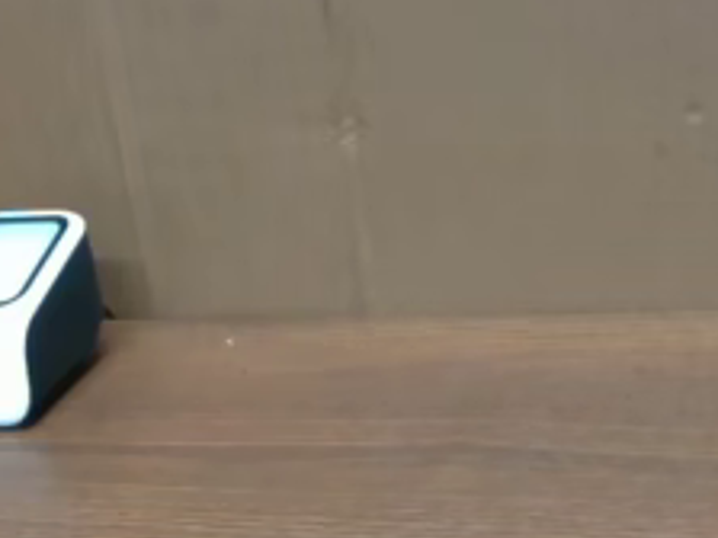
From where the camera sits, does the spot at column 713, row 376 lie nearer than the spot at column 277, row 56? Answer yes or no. yes
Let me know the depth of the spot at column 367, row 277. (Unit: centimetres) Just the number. 66
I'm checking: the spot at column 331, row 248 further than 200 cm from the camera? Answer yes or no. no
